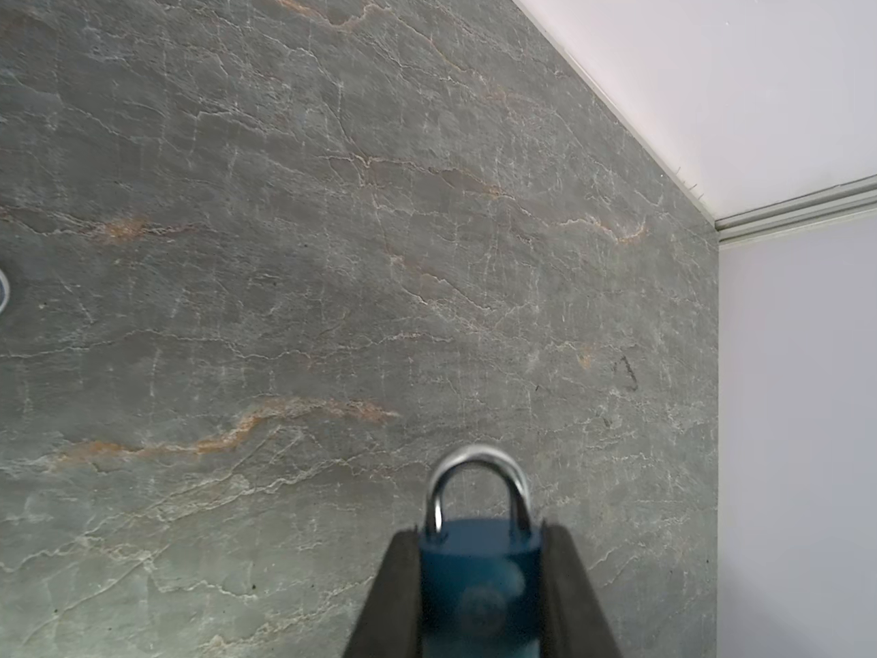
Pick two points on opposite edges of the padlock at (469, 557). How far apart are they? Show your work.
True size ≈ 2.2 cm
Endpoints: (420, 557), (540, 557)
Size in pixels = 540 - 420 = 120 px
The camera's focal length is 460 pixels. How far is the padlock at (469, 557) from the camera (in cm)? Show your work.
Depth = focal length × true size / size in pixels = 460 × 2.2 / 120 = 8.4 cm
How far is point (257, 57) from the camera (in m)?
0.290
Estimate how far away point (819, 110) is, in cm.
56.2
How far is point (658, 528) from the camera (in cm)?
50.2
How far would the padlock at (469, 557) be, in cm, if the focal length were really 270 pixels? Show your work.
Depth = focal length × true size / size in pixels = 270 × 2.2 / 120 = 5.0 cm
